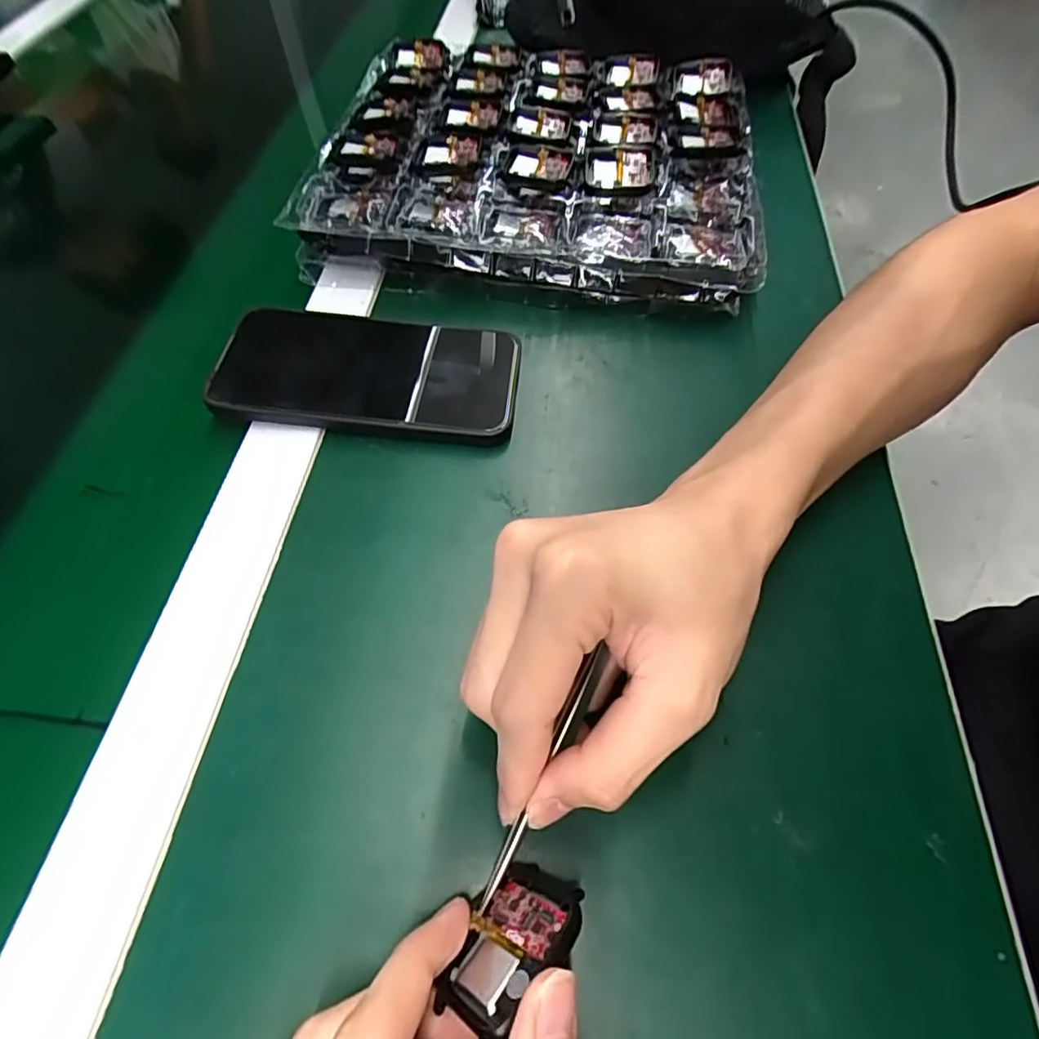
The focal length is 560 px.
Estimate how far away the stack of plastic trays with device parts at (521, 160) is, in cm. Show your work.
Opposite edges: (275, 221), (768, 258)
Real size ≈ 35.2 cm
Size in the image = sqrt((768 - 275)^2 + (258 - 221)^2) = 494 px
Depth = focal length * real size / size in the image = 560 * 35.2 / 494 = 39.9 cm
